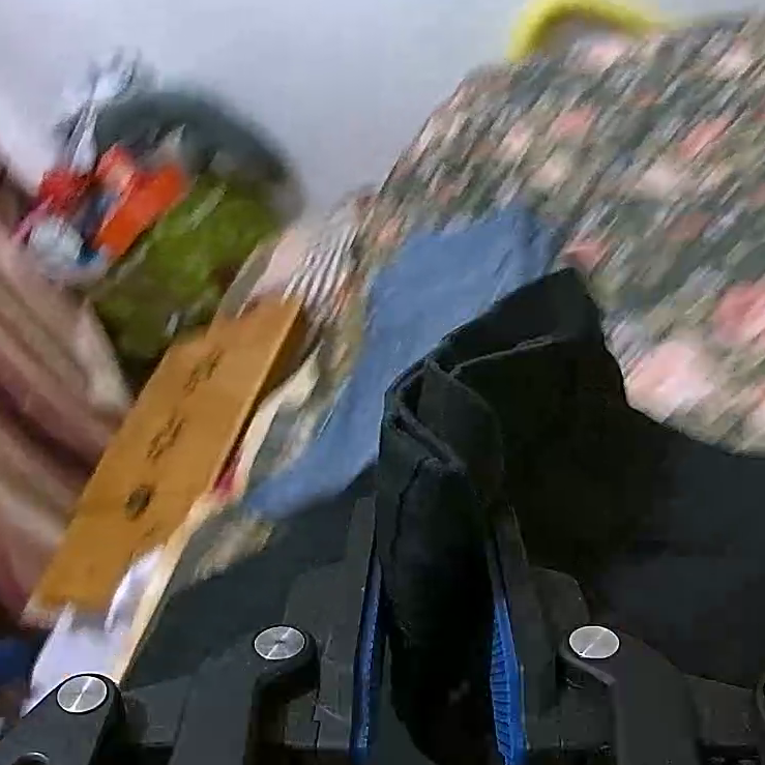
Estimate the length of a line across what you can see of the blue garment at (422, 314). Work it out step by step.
True size ≈ 36.4 cm
Endpoints: (248, 505), (520, 209)
Size in the image = √((520 − 248)² + (505 − 209)²) = 402 px
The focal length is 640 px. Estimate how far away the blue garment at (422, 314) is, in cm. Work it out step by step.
Distance from the camera = focal length × true size / size in the image = 640 × 36.4 / 402 = 58.0 cm
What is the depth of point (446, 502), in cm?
8.9
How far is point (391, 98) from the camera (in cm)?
157.3
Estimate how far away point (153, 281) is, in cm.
157.5
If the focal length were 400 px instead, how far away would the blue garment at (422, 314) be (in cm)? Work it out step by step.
Distance from the camera = focal length × true size / size in the image = 400 × 36.4 / 402 = 36.2 cm
